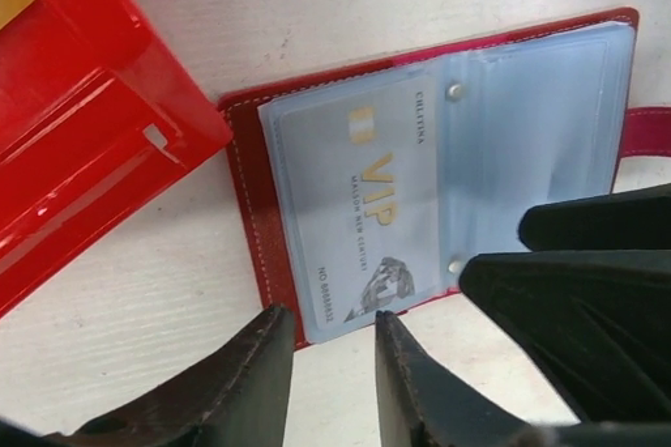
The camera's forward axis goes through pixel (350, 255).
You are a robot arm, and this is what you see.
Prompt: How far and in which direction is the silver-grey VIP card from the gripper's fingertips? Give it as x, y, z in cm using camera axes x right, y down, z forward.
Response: 0.5, -5.7, 3.5

